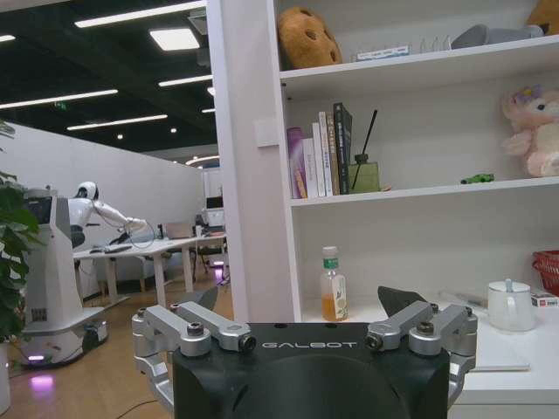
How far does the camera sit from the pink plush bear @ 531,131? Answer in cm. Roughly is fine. about 97 cm
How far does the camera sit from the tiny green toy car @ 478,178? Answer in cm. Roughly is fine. about 92 cm
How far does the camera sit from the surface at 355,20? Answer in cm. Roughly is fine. about 112 cm
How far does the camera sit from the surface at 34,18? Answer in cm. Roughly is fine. about 410 cm
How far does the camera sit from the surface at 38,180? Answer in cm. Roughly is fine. about 387 cm
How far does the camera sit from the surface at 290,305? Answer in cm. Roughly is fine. about 119 cm
